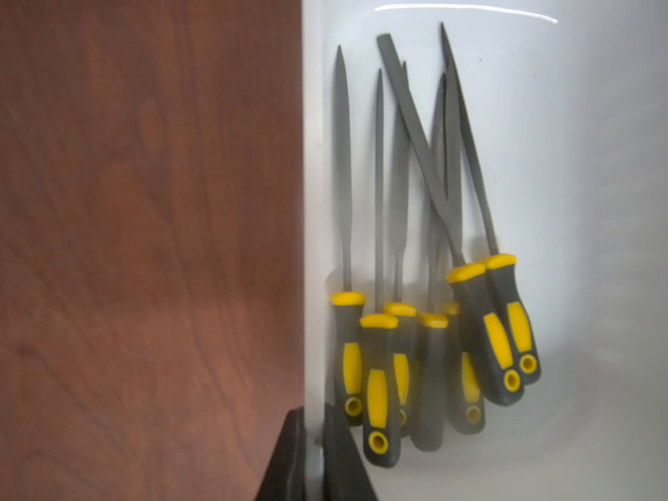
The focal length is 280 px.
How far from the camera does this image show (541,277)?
0.525 ft

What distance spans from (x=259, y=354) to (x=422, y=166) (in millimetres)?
127

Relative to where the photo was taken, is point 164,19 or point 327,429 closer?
point 327,429

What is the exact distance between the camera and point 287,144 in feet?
0.487

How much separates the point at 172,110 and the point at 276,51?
62 mm

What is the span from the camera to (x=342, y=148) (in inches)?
5.82

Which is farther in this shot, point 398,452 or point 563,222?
point 563,222

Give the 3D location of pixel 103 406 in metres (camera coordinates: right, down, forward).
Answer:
(-0.122, 0.077, 0.140)

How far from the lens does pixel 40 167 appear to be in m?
0.136

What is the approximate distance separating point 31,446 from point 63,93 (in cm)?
17.3

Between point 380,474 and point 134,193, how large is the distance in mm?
192

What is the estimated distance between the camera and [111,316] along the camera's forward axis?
5.52 inches

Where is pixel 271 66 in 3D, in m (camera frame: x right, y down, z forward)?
(-0.033, -0.091, 0.147)

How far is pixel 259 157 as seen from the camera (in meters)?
0.147

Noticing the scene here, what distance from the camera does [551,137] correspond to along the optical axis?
0.524ft

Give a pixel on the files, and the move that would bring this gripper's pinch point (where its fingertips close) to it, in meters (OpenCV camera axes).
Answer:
(502, 339), offset (0.080, -0.014, 0.035)

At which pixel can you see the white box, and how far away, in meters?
[615, 217], 0.155 meters

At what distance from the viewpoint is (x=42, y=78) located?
136 millimetres

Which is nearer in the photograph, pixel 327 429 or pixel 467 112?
pixel 327 429
